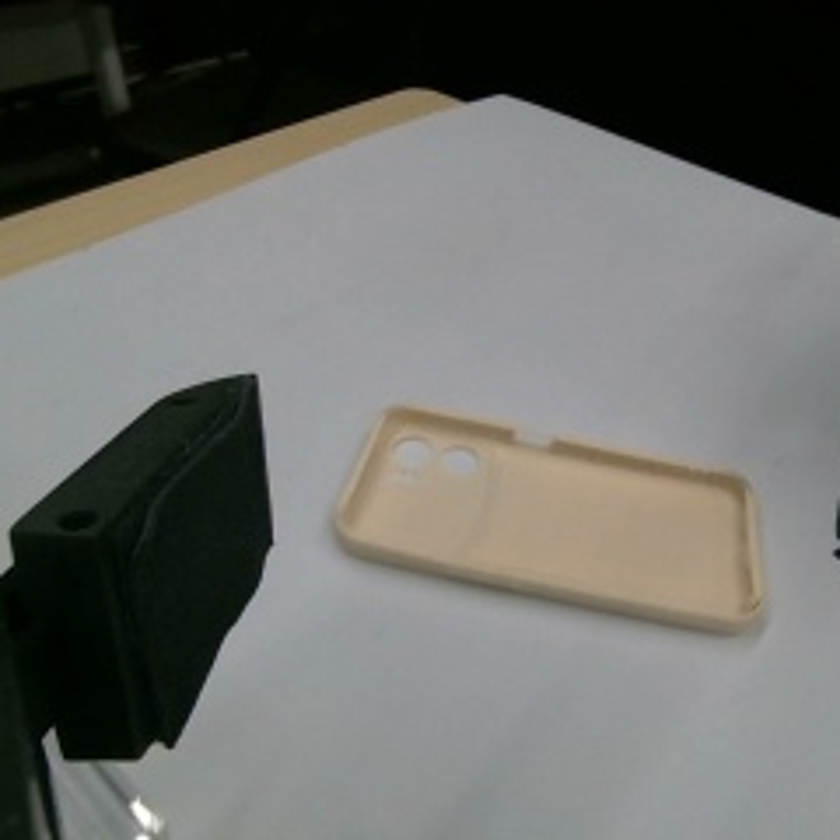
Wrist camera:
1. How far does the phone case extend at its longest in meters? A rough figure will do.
0.17 meters
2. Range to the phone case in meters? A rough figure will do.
0.32 meters
